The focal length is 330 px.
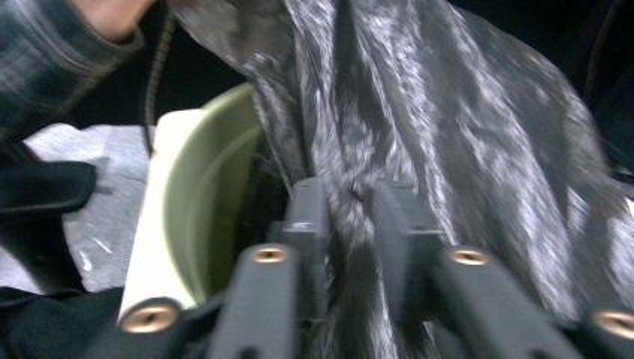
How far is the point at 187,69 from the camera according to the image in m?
1.101

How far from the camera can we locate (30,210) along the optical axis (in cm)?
38.9

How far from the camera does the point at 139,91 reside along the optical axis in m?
1.189

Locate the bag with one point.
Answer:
(449, 112)

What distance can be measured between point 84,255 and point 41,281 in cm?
69.3

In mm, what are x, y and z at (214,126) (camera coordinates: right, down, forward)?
(-61, -31, 193)

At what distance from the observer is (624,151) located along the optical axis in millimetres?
1339

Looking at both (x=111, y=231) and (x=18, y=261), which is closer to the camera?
(x=18, y=261)

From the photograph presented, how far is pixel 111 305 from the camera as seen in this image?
1.296 feet

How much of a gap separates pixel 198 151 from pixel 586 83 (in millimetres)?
1696

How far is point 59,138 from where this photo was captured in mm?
1456

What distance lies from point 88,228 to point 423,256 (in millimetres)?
1400

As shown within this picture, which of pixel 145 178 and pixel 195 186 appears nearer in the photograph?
pixel 195 186

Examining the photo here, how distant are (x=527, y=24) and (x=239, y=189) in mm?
1500

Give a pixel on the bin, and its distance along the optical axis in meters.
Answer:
(202, 186), 0.190 meters

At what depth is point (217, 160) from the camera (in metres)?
0.203

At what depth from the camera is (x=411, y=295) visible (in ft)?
0.230

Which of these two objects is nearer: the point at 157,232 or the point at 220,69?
the point at 157,232

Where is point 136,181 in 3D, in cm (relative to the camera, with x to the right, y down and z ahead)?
(-74.2, 1.0, 133.8)
